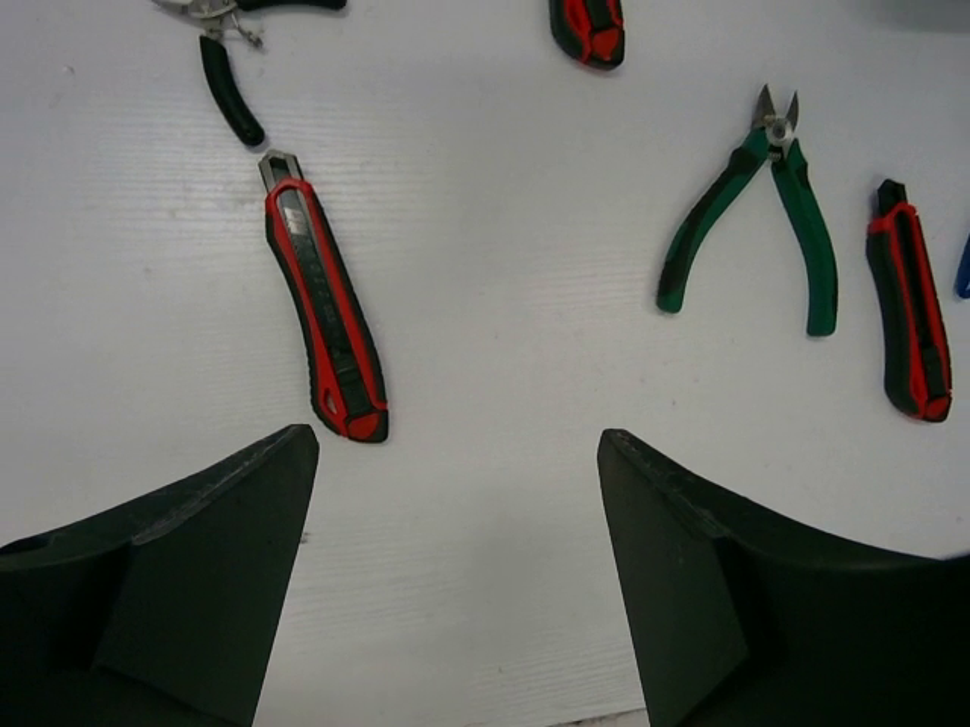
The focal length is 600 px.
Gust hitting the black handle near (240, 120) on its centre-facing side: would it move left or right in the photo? left
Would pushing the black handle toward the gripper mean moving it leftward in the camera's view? no
